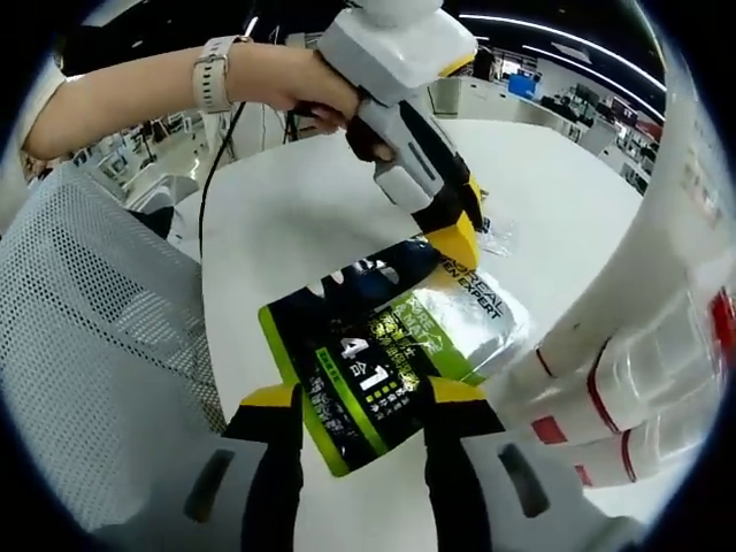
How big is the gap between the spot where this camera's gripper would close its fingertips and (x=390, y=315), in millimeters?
35

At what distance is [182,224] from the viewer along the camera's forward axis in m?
0.555

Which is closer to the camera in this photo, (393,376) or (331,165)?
(393,376)

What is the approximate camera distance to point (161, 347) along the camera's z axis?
13.5 centimetres

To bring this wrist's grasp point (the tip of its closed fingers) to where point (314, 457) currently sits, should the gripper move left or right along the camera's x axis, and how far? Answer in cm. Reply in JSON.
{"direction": "left", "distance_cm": 3.7}

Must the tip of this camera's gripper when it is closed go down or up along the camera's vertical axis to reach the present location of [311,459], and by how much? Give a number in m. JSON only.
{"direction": "down", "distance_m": 0.038}

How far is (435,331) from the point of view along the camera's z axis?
5.24 inches

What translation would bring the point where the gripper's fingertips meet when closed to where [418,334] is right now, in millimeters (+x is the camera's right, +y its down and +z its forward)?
(19, -23, 5)

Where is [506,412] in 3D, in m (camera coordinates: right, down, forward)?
(0.079, 0.075, 0.102)

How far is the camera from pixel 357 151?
0.130 m

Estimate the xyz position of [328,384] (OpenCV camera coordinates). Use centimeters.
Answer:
(-1.9, 5.6, 11.7)

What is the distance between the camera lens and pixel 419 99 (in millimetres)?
145

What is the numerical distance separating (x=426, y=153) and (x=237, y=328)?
0.607 ft

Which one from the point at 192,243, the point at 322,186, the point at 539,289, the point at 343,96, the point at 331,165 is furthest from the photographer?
the point at 192,243

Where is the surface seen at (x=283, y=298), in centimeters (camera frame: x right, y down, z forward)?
(-5.3, 1.4, 15.2)

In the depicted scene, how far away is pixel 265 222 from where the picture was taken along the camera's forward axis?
0.703 feet

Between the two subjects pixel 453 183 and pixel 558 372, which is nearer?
pixel 558 372

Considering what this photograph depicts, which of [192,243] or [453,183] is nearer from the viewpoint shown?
[453,183]

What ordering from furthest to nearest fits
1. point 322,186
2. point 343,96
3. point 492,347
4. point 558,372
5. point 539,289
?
point 322,186 > point 539,289 > point 492,347 > point 343,96 > point 558,372

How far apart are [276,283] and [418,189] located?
0.378 feet

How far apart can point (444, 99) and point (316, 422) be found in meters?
3.818

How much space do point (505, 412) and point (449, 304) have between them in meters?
0.076

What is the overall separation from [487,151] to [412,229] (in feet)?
0.899

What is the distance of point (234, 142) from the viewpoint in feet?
4.380

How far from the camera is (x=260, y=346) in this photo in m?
0.137

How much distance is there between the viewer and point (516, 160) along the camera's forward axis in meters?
0.323

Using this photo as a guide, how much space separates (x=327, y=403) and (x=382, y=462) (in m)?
0.043
